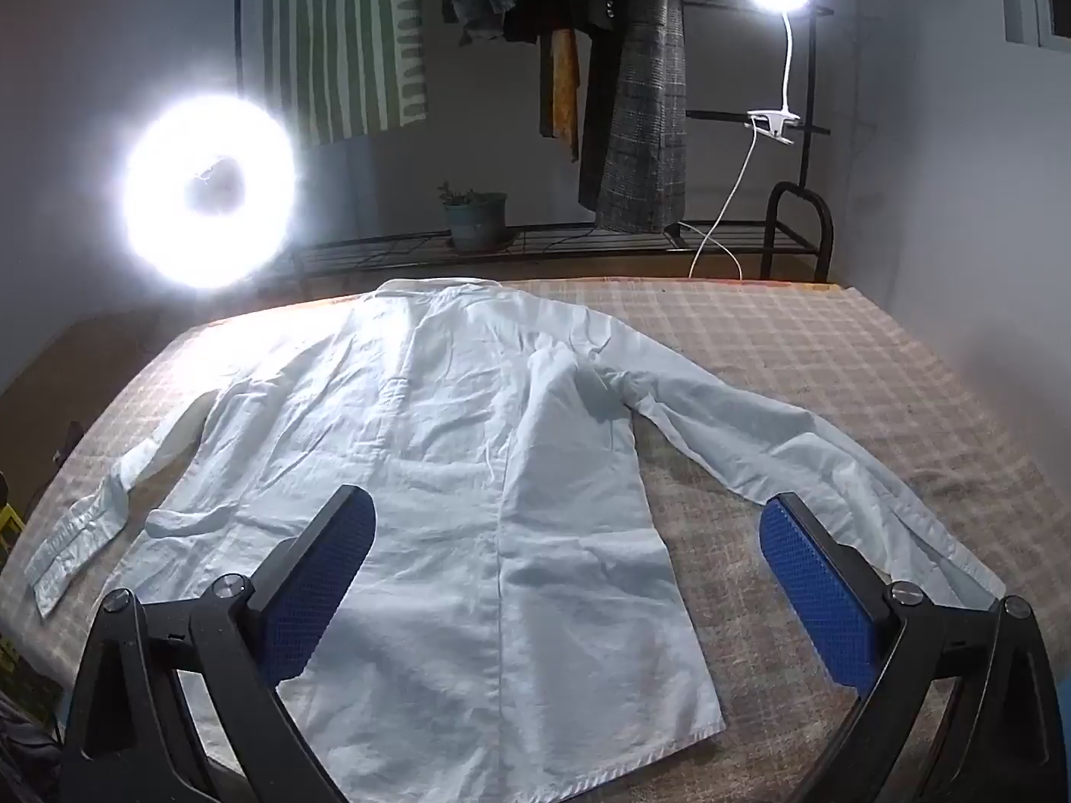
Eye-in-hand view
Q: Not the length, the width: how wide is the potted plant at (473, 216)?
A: around 13.4 centimetres
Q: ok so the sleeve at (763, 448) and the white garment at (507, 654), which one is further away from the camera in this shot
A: the sleeve
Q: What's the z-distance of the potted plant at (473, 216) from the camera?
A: around 99.9 centimetres
